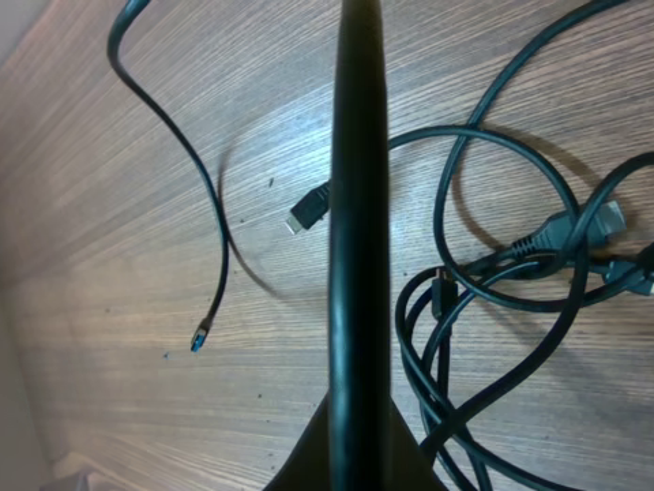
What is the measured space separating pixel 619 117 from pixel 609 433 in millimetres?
157

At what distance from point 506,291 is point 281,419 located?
9.20 inches

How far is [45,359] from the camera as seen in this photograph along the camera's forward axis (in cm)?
71.5

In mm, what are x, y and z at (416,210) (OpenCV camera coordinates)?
(54, -21, 261)

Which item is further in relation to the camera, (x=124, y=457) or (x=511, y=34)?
(x=124, y=457)

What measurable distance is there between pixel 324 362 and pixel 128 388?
333 mm

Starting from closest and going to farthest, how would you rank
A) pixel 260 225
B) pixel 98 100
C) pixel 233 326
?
pixel 260 225 < pixel 233 326 < pixel 98 100

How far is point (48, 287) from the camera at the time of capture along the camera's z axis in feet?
2.13

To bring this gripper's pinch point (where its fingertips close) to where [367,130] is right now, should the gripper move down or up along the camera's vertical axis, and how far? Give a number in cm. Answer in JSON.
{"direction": "up", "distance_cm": 4.9}

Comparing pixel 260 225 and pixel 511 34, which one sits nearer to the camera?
pixel 511 34

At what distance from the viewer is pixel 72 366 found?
649 mm

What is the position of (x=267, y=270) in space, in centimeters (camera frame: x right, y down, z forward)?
(-4.6, 2.0, 35.3)

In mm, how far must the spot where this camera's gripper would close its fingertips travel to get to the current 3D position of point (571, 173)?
171

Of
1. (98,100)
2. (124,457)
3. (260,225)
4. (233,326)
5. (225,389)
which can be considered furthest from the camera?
(124,457)

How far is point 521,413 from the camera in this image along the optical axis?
0.798ft

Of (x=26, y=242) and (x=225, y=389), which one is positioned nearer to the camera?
(x=225, y=389)

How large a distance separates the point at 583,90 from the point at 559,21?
34 mm

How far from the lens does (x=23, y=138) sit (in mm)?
601

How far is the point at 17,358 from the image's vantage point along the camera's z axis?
79.2 cm

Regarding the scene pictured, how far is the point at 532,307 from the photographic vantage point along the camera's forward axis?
8.33 inches

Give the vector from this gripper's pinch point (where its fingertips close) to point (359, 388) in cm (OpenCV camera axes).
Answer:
(-0.3, -1.8, -4.4)

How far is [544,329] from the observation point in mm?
226

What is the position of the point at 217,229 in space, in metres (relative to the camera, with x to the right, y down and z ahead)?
(-0.092, -0.013, 0.383)

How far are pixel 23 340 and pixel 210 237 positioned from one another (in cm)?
56.8

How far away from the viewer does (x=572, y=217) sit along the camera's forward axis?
0.646 ft

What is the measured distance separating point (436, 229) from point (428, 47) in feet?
0.33

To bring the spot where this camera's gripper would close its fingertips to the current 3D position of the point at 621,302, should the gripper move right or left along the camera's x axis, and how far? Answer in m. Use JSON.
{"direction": "right", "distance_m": 0.134}
